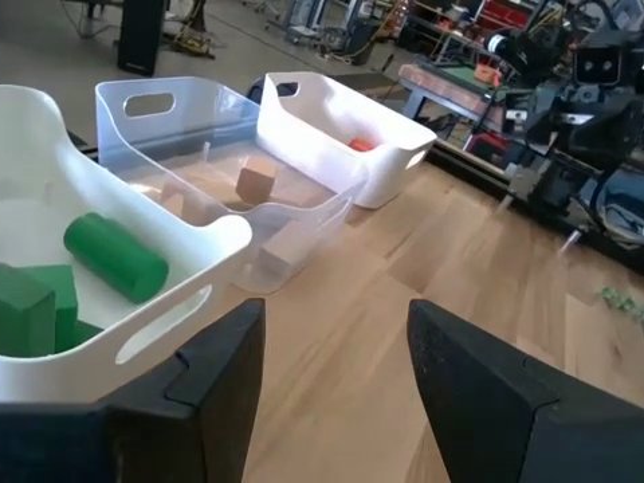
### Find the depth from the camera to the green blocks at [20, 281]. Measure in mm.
Depth: 157 millimetres.

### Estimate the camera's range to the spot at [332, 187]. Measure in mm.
504 millimetres from the camera.

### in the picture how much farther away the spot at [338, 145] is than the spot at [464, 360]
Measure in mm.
by 399 millimetres

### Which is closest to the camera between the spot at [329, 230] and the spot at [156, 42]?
Going with the spot at [329, 230].

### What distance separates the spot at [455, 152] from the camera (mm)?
I'd say 780 millimetres.

